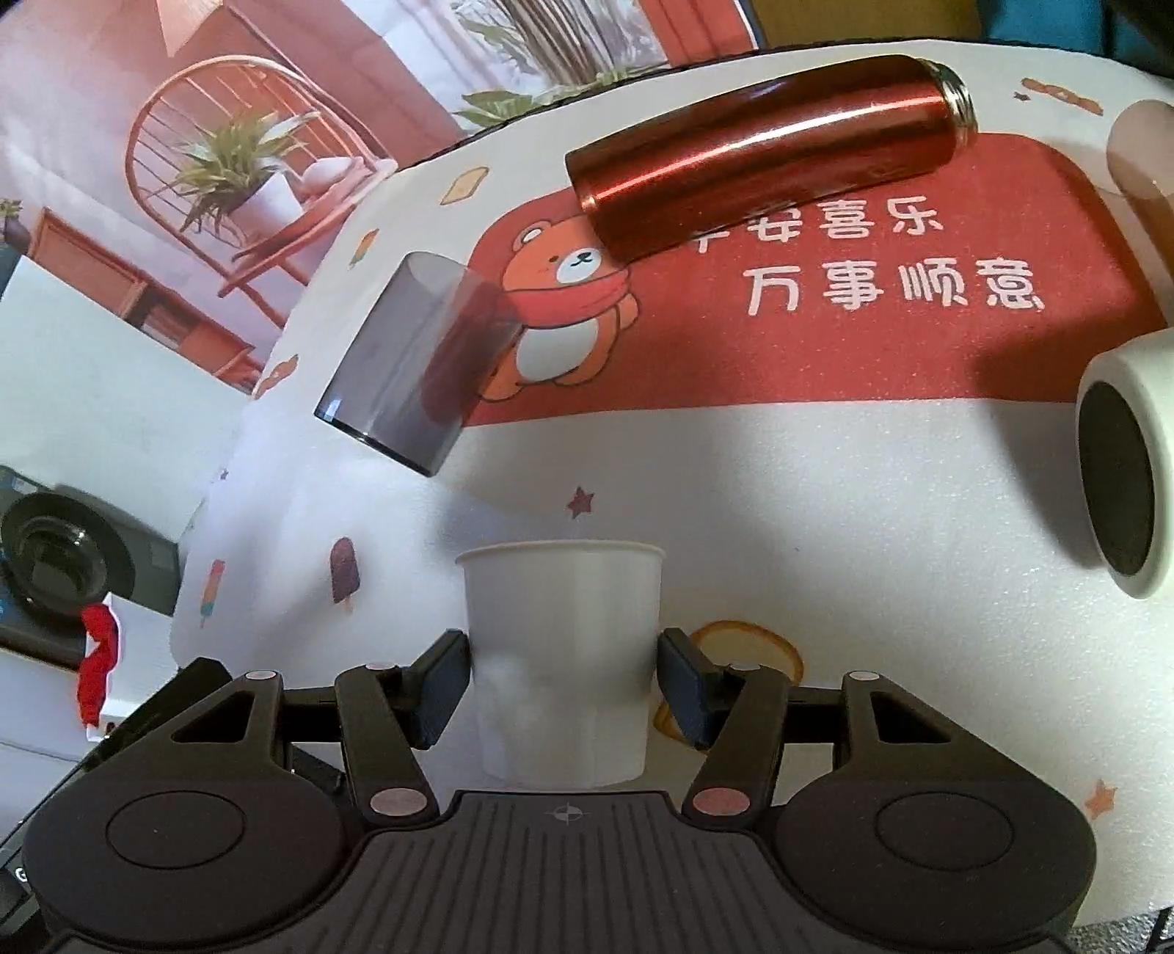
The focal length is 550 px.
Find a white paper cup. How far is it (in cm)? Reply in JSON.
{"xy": [562, 646], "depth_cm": 11.7}
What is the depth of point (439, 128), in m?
0.582
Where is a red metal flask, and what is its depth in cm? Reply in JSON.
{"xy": [764, 155], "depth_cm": 18.8}
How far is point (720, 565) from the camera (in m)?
0.181
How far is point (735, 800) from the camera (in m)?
0.056
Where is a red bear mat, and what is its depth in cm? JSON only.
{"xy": [808, 346], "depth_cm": 19.3}
